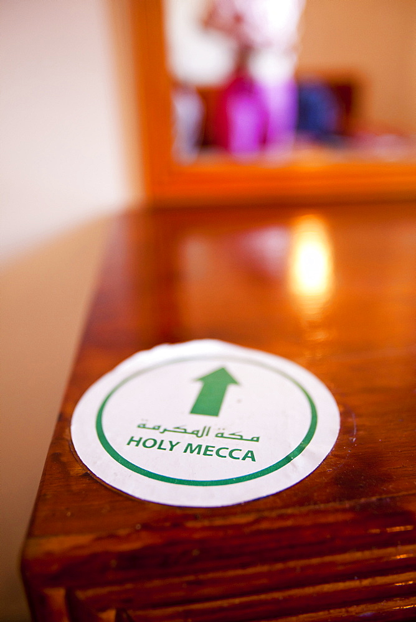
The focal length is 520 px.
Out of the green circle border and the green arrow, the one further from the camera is the green arrow.
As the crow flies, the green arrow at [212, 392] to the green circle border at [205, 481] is 5.0 cm.
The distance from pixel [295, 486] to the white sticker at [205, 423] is 4.3 cm.
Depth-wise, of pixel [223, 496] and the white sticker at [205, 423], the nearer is pixel [223, 496].
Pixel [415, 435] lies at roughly 19.4 cm from the camera.
